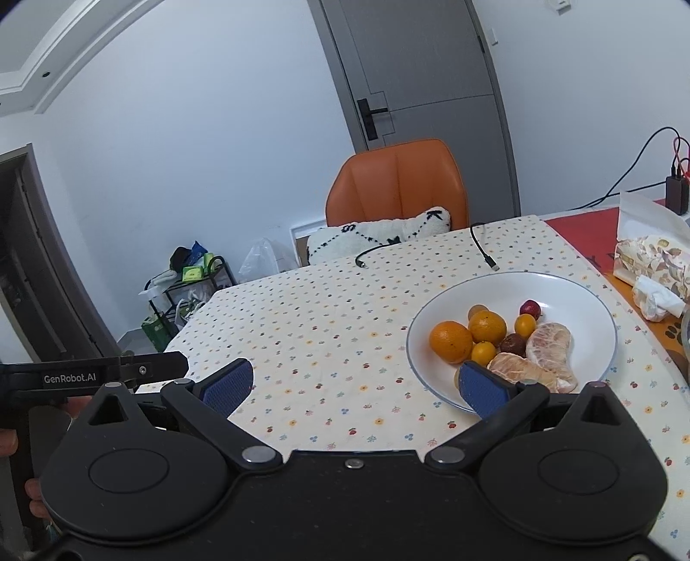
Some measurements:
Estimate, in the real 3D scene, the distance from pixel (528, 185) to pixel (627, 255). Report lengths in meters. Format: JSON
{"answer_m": 1.450}

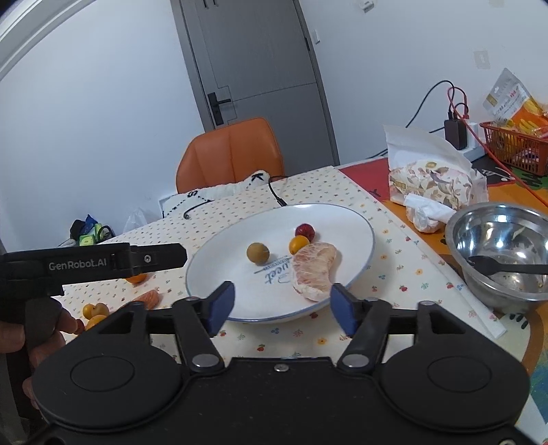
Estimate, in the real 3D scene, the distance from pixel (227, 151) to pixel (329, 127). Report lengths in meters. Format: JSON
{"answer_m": 1.044}

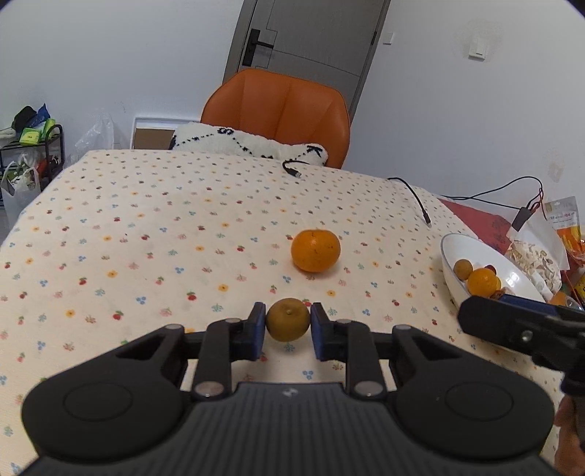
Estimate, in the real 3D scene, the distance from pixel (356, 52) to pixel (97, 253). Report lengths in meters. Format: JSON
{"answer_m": 1.831}

